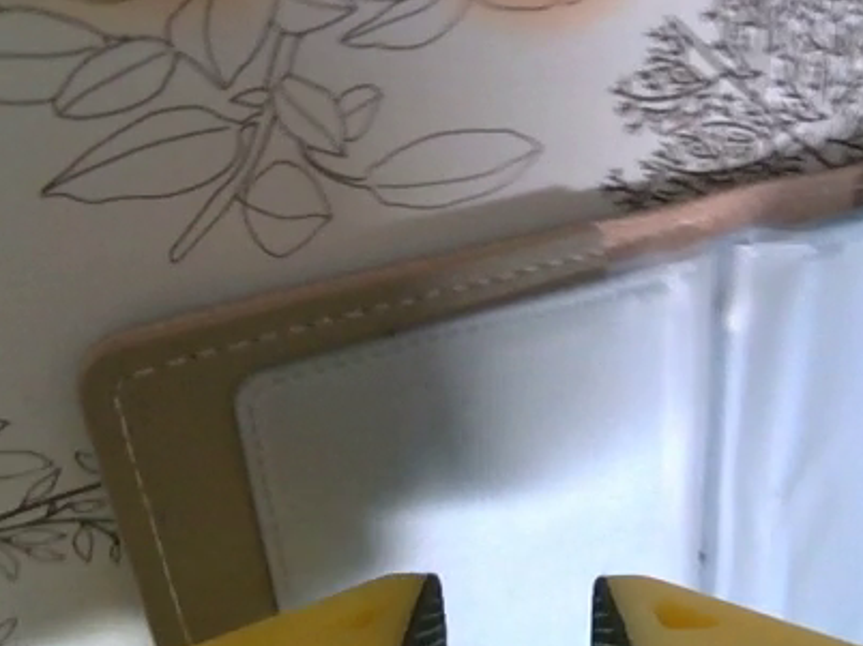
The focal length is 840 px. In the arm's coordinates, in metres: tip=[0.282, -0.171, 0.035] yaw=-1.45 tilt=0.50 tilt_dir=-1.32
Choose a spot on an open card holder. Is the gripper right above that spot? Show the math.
Open card holder: pixel (668, 413)
Going straight down, the gripper lands at: (460, 536)
Error right in the picture ≈ 0.030 m
Error up in the picture ≈ 0.010 m
Picture right, in the arm's axes = (cos(yaw), sin(yaw)) = (cos(-1.45), sin(-1.45)) = (0.121, -0.993)
Picture up, in the arm's axes = (-sin(yaw), cos(yaw)) = (0.993, 0.121)
Move = error right · picture right + error up · picture up = 0.030 · (0.121, -0.993) + 0.010 · (0.993, 0.121) = (0.014, -0.029) m
Target = tip + move = (0.282, -0.171) + (0.014, -0.029) = (0.296, -0.200) m
Distance to move = √(0.014² + (-0.029)²) = 0.032 m
Lined up (within 0.02 m)? 0.032 ≥ 0.02, so no
